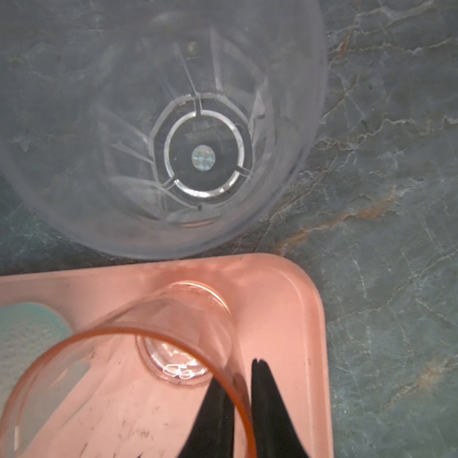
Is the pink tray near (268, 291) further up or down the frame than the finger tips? up
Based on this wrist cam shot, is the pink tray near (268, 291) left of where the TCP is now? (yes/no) no
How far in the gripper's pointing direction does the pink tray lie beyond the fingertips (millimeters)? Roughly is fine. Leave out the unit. 55
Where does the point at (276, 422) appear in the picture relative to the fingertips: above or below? below
